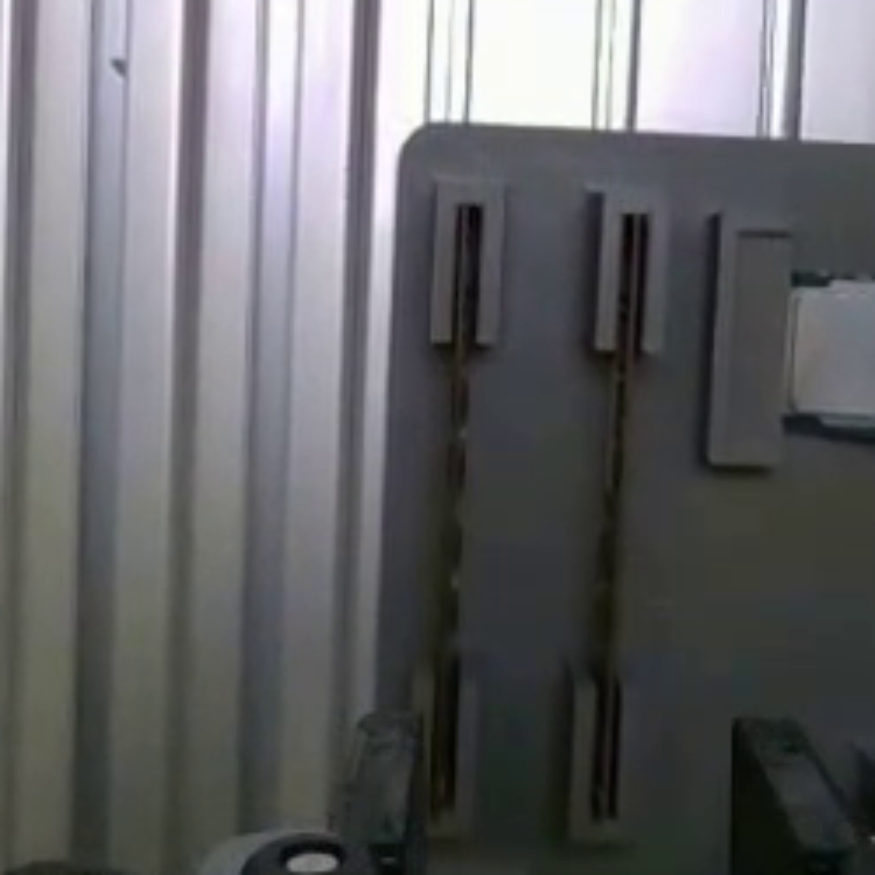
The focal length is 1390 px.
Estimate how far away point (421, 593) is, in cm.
32.2
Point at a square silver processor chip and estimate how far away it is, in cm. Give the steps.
Pixel: (866, 337)
Opposite edges: (862, 281), (862, 425)
Size in the image = 425 - 281 = 144 px
True size ~ 3.3 cm
Distance = focal length * true size / size in the image = 1390 * 3.3 / 144 = 31.9 cm
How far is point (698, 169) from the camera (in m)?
0.32
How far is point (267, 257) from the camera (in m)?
0.32
